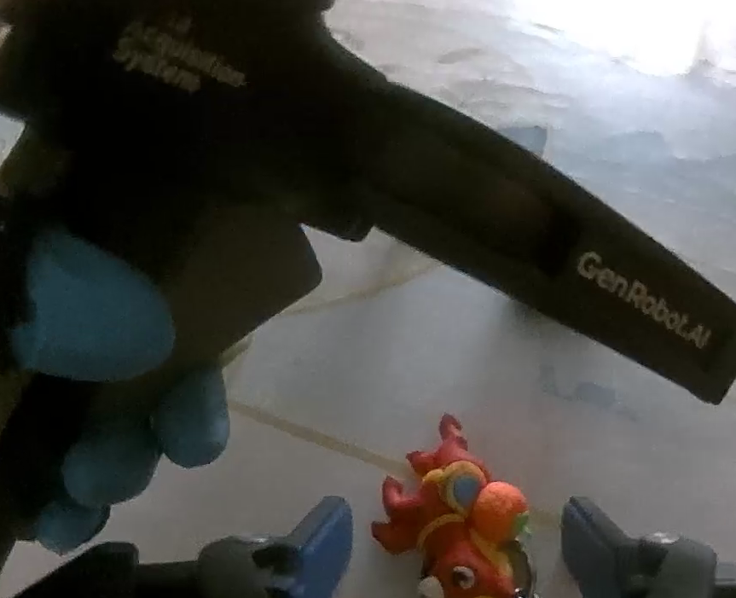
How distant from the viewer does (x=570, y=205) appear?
0.090 meters

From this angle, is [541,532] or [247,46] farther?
[541,532]

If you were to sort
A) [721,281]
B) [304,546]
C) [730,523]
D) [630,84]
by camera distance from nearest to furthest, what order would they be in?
1. [304,546]
2. [730,523]
3. [721,281]
4. [630,84]

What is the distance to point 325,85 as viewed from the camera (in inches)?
3.20

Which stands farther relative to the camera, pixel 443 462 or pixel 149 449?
pixel 443 462

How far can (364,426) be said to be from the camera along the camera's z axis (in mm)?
179

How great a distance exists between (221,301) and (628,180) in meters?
0.191

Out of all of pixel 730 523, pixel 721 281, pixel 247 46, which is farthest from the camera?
pixel 721 281

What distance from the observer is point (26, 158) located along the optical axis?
0.254 feet

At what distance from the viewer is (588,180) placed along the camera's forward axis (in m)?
0.239

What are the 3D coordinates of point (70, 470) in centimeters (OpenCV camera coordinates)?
(-5.1, 2.7, 9.7)

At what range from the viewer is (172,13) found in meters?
0.070

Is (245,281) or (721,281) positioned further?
(721,281)

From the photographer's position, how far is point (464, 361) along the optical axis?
189 mm

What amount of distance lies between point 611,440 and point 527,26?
0.260 meters

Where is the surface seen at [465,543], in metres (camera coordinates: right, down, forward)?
(0.020, 0.053, 0.131)

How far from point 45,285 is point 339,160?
42 mm

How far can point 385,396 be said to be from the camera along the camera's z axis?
0.605 ft

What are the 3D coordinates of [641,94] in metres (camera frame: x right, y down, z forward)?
(0.129, -0.103, 0.280)

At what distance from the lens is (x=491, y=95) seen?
286mm

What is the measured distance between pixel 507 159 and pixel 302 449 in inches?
4.49

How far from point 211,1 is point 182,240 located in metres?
0.034
